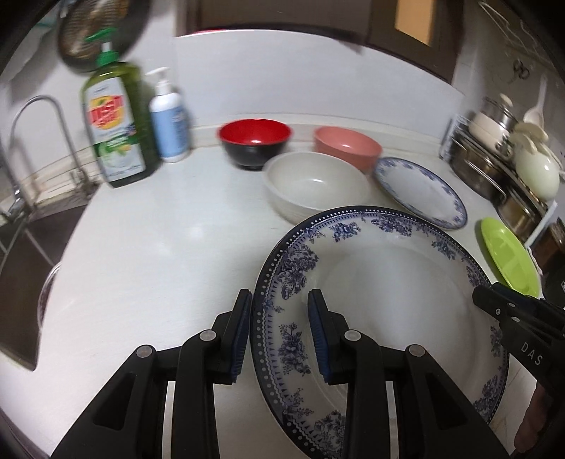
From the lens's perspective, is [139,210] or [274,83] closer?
[139,210]

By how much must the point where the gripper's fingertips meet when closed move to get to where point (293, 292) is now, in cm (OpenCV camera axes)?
(0.9, -0.3, -0.2)

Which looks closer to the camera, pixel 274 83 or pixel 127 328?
pixel 127 328

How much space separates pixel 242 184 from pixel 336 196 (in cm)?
13.9

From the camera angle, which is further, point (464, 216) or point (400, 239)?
point (464, 216)

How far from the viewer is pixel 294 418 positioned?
0.078m

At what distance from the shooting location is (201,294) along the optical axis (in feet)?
0.632

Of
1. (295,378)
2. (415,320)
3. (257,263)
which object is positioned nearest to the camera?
(295,378)

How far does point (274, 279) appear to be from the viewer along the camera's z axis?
0.412ft

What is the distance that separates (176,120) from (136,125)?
0.074 metres

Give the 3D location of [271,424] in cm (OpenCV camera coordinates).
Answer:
(-0.6, 14.1, 12.1)

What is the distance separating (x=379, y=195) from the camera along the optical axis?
1.049 ft

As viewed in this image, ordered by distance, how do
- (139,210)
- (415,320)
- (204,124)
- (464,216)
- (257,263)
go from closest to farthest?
(415,320)
(257,263)
(139,210)
(464,216)
(204,124)

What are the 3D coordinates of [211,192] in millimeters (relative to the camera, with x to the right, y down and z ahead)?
(-97, -68, 296)

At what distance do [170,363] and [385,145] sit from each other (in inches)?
22.70

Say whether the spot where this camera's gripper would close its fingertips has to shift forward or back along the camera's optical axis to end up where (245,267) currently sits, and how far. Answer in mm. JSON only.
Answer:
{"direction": "forward", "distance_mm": 87}

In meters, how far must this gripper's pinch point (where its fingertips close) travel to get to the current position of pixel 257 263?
0.095

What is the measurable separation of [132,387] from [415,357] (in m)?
0.104

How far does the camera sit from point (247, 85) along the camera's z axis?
1.087 feet

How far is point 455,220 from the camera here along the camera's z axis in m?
0.289

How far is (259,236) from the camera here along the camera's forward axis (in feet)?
0.806

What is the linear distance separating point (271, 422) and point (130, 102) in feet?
1.370

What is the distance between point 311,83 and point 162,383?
476mm

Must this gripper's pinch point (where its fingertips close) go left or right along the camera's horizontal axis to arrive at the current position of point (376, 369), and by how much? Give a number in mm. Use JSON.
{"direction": "right", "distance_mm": 33}

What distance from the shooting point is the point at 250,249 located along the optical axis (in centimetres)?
23.2

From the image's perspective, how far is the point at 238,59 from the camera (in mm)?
285

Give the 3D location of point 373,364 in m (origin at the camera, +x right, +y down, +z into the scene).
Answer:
(0.032, 0.042, 0.061)
